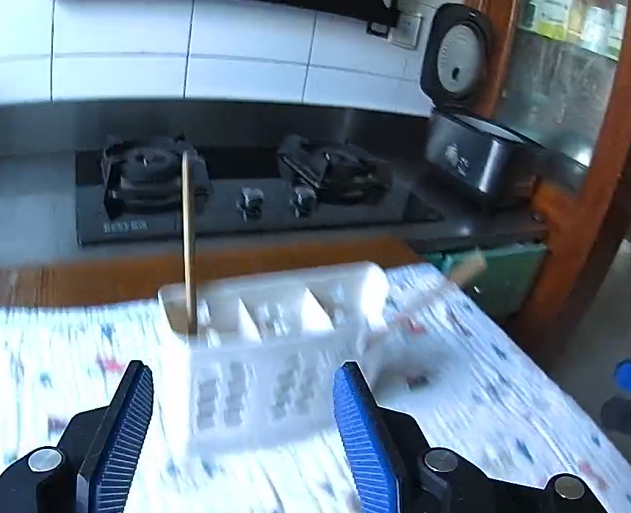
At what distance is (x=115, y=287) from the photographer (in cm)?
53.8

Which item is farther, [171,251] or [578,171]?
[578,171]

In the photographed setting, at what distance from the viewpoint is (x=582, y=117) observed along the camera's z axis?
106.8 centimetres

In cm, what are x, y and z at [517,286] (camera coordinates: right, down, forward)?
(54.2, 7.7, 112.4)

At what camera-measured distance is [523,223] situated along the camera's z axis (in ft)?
3.656

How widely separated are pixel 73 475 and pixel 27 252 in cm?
63.5

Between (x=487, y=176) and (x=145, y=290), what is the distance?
85.8 cm

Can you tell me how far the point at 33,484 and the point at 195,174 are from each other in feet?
2.699

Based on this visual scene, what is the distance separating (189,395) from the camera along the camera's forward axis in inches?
12.21

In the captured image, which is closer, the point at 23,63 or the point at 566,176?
the point at 23,63

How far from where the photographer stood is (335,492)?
1.157 ft

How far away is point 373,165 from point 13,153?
2.791 ft

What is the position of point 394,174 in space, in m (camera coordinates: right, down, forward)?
(0.211, -0.214, 1.176)

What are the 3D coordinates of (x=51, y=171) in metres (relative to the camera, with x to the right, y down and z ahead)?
(-0.546, -0.181, 0.819)

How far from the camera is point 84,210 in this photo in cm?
70.1

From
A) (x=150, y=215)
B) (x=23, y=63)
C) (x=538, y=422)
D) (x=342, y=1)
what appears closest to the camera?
(x=538, y=422)

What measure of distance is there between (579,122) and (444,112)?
411 mm

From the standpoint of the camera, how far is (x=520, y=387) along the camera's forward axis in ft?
1.716

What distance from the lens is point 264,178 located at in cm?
97.7

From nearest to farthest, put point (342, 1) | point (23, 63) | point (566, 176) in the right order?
1. point (23, 63)
2. point (342, 1)
3. point (566, 176)

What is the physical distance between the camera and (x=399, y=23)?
3.928ft

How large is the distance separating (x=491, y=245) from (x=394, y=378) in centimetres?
63.0

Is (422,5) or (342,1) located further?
(422,5)
